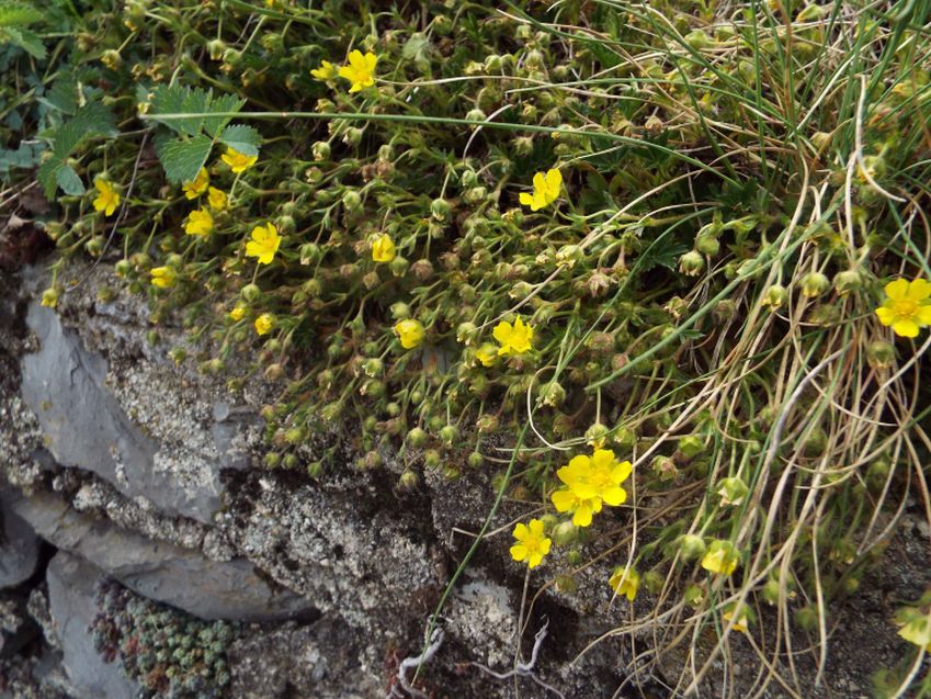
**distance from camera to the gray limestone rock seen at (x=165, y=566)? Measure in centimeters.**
41.5 cm

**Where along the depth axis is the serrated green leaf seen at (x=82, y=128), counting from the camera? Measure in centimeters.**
36.8 cm

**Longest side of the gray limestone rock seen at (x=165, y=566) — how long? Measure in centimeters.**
11.6 cm

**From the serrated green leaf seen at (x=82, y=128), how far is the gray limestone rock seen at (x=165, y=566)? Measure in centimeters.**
15.9 cm

